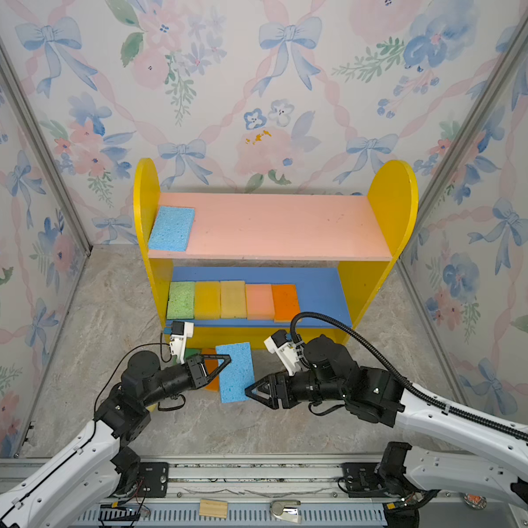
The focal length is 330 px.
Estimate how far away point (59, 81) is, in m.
0.830
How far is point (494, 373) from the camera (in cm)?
83.6
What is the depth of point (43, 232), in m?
0.996
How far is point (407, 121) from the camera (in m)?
0.917
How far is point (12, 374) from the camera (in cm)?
83.7
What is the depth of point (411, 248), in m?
1.219
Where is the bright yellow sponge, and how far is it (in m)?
(207, 304), 0.873 m
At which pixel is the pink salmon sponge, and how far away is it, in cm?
(260, 306), 85.9 cm
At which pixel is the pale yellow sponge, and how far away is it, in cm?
(232, 293), 89.2 cm
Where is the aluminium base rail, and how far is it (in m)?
(322, 491), 0.744 m
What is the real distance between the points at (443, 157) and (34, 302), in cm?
127.5
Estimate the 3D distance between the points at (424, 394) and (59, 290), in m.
1.044
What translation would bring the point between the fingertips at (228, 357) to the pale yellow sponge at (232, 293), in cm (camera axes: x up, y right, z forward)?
13.6, 1.5, 16.9
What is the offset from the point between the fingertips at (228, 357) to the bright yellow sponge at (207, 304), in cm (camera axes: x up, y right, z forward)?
10.7, -5.2, 14.9
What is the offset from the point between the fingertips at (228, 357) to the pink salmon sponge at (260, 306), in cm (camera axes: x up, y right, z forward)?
10.2, 8.5, 13.5
